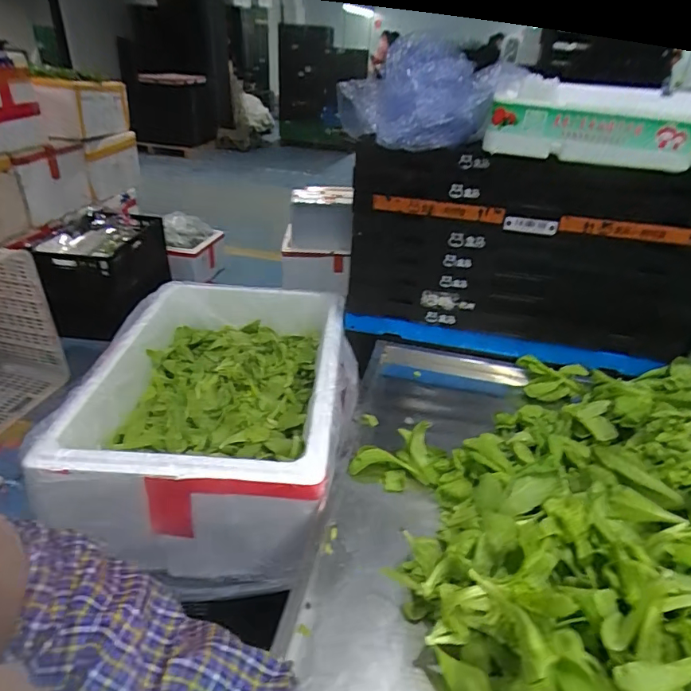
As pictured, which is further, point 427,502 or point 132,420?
point 132,420

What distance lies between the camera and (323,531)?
0.619 meters

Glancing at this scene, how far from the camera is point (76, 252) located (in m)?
2.238

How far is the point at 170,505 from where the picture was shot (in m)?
0.657

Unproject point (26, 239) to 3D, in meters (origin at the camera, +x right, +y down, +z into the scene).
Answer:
(-1.583, -0.528, 2.388)

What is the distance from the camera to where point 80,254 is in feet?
7.378

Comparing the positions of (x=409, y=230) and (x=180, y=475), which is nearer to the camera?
(x=180, y=475)

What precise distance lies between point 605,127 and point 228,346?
2.515 ft

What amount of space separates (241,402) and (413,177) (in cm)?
51.4

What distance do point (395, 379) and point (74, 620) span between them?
2.337 feet

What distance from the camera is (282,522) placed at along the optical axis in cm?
64.6

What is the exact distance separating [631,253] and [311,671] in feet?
2.362

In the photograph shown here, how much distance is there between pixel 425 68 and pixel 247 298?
0.586 m

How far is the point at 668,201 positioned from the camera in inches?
27.58

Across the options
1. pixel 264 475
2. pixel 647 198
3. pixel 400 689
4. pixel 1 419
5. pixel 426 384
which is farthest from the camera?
pixel 1 419

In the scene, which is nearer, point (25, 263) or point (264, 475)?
point (264, 475)

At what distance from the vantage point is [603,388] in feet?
2.469

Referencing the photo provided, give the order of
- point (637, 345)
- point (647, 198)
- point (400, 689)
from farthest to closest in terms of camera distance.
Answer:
point (637, 345)
point (647, 198)
point (400, 689)

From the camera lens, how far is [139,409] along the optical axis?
0.871 metres

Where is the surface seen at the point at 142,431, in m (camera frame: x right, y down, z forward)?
(-0.351, 0.148, 0.832)

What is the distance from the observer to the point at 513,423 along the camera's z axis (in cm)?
77.5

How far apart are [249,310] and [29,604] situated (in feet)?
2.878

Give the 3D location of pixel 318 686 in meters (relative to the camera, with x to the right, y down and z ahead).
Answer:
(-0.027, 0.331, 0.467)
